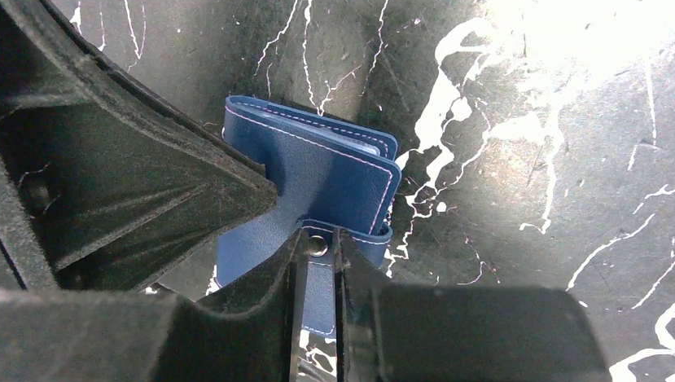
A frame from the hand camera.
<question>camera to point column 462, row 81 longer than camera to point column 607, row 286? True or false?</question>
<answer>False</answer>
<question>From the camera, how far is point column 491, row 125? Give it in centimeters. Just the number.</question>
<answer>13.4</answer>
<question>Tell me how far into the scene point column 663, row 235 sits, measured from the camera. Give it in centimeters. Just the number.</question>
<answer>13.7</answer>
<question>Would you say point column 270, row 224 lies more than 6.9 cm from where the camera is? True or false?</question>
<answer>True</answer>
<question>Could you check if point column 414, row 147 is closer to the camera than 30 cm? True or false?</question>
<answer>True</answer>
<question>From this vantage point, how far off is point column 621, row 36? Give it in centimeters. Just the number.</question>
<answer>11.2</answer>
